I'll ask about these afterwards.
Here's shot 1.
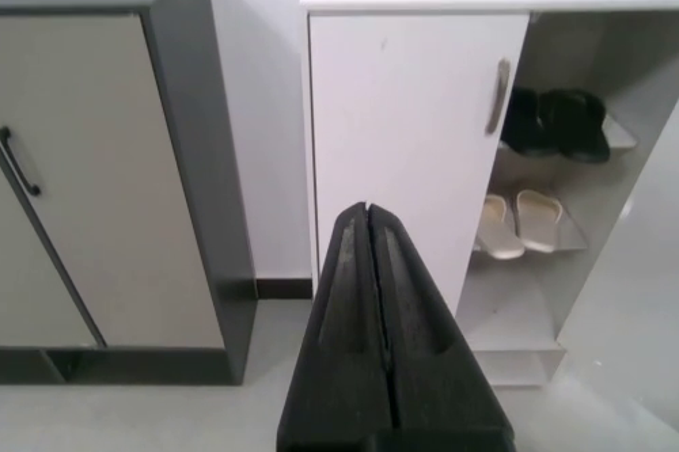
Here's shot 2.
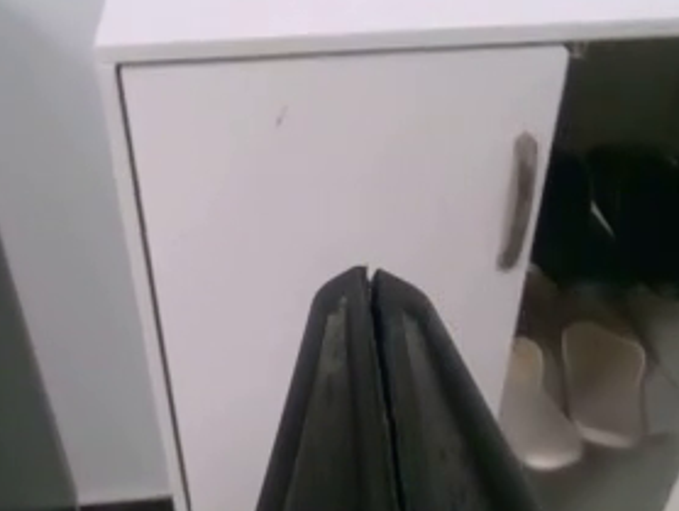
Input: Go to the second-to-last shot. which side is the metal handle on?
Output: left
